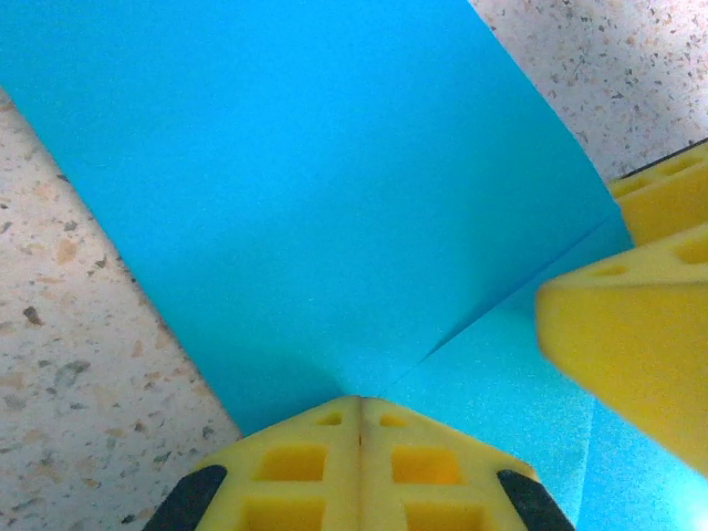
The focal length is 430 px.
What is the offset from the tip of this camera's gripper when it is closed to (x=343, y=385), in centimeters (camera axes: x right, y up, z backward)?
(-0.4, 0.8, -0.1)

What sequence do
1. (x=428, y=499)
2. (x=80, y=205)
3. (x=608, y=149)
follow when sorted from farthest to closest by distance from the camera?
(x=608, y=149) > (x=80, y=205) > (x=428, y=499)

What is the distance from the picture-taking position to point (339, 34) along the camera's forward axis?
0.098 m

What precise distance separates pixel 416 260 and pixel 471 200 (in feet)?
0.072

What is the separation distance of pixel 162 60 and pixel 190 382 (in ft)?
0.208

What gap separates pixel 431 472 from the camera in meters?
0.073

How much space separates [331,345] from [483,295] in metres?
0.041

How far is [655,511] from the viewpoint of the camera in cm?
12.8

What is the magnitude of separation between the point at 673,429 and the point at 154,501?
0.291 feet

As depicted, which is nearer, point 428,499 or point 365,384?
point 428,499

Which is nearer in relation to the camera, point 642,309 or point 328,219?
point 642,309

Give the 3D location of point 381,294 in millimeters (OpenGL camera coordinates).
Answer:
(6, -7, -98)

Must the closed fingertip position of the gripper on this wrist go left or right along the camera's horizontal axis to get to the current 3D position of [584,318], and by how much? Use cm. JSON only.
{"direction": "right", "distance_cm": 3.8}

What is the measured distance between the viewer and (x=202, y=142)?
0.086 m

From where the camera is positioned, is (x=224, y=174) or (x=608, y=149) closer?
(x=224, y=174)

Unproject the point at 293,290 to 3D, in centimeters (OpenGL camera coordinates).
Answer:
(-1.3, -0.5, -9.1)

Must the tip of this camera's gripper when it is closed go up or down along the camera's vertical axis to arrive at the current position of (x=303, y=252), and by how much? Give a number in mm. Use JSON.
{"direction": "up", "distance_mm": 37}

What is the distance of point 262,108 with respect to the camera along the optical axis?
90 millimetres

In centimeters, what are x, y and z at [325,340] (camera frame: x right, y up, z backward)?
(-0.6, -1.6, -9.3)

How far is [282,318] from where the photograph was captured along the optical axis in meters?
0.090

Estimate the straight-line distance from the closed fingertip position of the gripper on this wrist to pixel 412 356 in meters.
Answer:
0.019

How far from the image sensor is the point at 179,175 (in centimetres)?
8.4

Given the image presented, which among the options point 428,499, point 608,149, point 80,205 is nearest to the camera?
point 428,499

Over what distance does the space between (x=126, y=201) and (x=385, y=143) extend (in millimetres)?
56

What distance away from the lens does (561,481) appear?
11.4 cm

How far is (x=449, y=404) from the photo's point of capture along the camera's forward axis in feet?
0.337

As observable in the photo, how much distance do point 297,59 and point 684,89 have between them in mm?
145
